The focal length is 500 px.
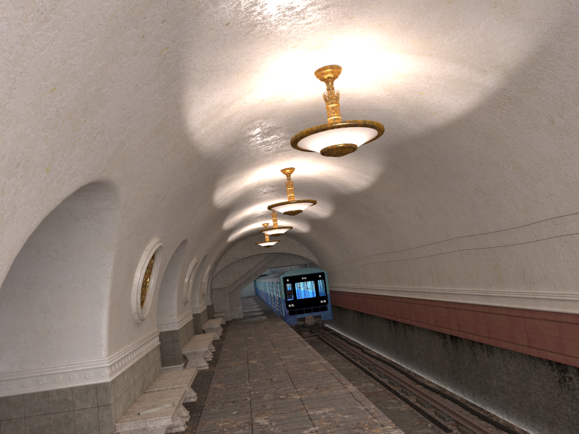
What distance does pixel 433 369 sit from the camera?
11537 millimetres

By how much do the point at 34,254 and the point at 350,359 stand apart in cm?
1288

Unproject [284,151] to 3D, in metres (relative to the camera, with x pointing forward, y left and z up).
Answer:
(8.65, 0.08, 1.14)

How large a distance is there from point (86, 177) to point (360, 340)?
53.6ft

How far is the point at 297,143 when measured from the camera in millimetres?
5330

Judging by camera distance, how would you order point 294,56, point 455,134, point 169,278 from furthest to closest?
point 169,278
point 455,134
point 294,56

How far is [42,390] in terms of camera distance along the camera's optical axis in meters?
5.34

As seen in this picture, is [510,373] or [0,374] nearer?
[0,374]

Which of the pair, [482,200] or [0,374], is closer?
[0,374]

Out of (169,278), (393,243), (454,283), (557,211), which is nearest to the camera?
(557,211)

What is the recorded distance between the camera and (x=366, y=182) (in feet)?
33.9

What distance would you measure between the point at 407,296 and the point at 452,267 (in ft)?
9.81

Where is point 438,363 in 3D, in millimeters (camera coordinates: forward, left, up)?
(11219, -3334, -3283)

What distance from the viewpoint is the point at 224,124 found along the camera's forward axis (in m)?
5.92

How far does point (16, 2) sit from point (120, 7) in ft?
2.34

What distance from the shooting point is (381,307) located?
49.3 feet

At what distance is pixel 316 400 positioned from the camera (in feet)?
24.2

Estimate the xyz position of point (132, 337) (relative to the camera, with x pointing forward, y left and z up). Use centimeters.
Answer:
(673, 211, -162)

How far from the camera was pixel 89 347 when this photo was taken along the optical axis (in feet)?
17.9

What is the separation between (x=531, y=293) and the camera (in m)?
7.08

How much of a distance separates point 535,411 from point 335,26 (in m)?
6.46

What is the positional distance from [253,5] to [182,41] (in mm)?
597

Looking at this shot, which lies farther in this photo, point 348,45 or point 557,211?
point 557,211
